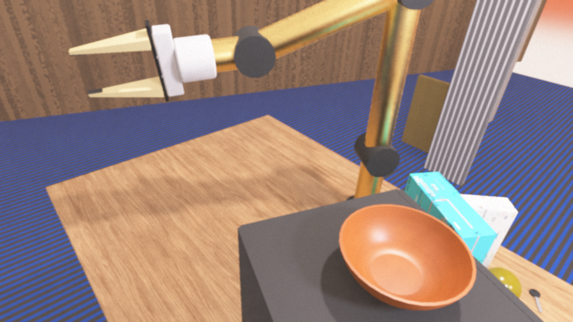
The key at (536, 296) vs the spot at (246, 315): how much deeper into the scene is the first? A rough figure will do.

16 cm.

Tell me the distance from the viewpoint to the bowl at (407, 257). A rough figure will do.

40 cm.

Tell me how far into the scene the spot at (509, 283) sits, measured from the camera. A rough figure will do.

59 cm.

